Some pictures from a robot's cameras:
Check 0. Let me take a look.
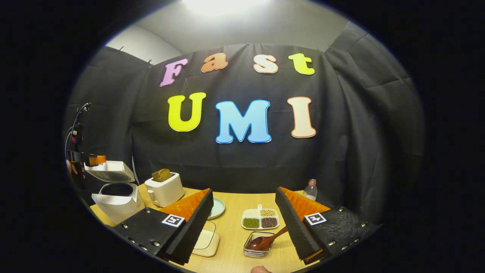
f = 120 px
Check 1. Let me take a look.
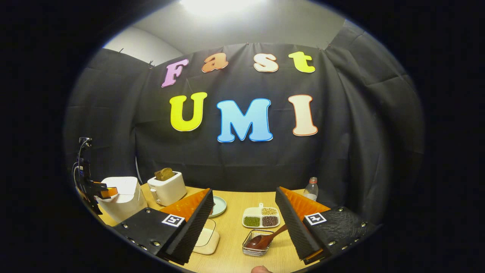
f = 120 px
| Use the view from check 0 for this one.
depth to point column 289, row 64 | 28.3 inches |
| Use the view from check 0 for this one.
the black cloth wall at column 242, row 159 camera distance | 28.4 inches |
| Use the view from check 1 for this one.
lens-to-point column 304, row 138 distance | 26.6 inches |
